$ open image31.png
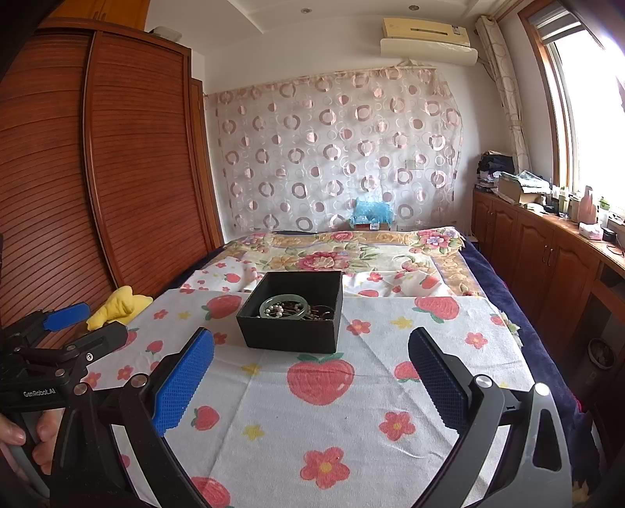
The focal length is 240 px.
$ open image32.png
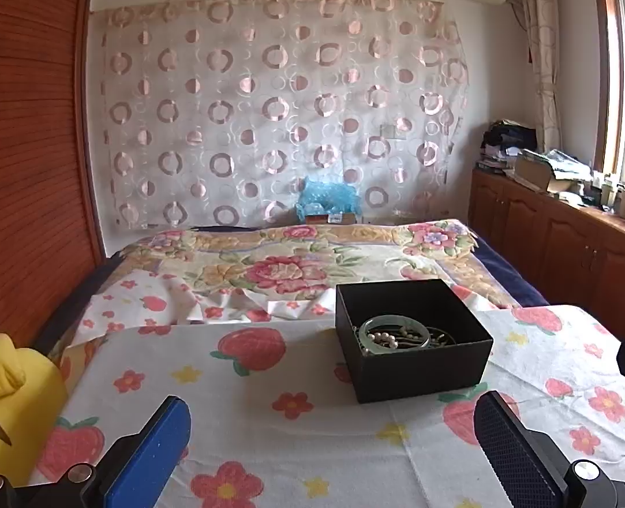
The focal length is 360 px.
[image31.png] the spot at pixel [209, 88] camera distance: 1.84 m
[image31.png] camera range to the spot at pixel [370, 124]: 1.78 m
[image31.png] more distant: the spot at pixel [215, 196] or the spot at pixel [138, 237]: the spot at pixel [215, 196]
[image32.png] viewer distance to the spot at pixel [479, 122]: 2.08 m
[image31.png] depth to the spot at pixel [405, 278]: 0.88 m
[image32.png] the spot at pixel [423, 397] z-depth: 0.30 m
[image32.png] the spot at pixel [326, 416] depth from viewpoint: 0.28 m
